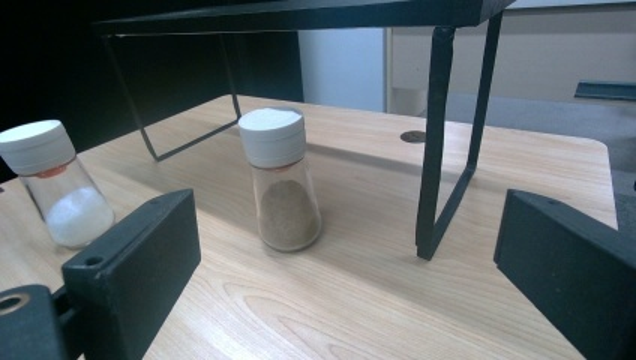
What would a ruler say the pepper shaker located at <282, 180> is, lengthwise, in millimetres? Approx. 167 millimetres.
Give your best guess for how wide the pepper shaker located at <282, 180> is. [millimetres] Approx. 62 millimetres.
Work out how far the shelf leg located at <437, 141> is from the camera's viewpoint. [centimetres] Approx. 27.1 centimetres.
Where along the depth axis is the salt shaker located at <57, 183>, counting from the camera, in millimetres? Approx. 394 millimetres.
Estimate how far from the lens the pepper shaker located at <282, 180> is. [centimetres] Approx. 34.2 centimetres.
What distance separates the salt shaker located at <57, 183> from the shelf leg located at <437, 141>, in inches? Approx. 17.1 inches.
